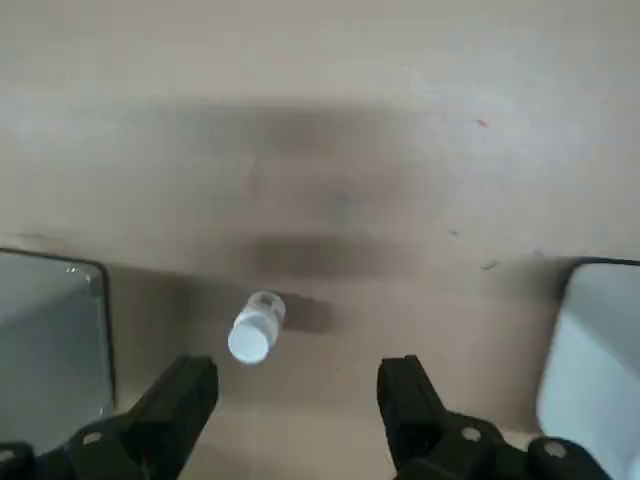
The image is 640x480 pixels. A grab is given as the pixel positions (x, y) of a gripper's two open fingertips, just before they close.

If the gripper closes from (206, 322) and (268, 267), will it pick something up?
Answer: No

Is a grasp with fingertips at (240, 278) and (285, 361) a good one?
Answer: Yes

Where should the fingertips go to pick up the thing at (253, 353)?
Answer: [[230, 304], [291, 341]]

